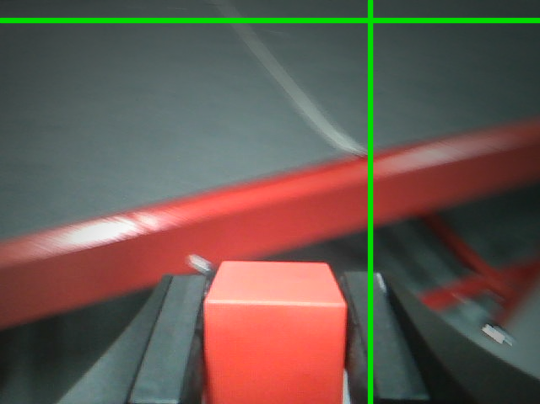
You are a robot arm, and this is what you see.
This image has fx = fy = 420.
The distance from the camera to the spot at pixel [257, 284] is 100 mm.
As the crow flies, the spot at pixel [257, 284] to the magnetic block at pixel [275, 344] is 14 mm.
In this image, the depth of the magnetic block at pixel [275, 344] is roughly 92 mm.
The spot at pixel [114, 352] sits 80 mm from the camera.
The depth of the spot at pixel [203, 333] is 92 mm.
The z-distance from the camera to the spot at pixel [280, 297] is 93 mm.
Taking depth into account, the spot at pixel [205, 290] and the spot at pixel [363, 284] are 37 mm apart.
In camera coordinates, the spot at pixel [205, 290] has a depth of 98 mm.
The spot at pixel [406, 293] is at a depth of 97 mm.
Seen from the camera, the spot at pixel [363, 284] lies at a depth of 98 mm.
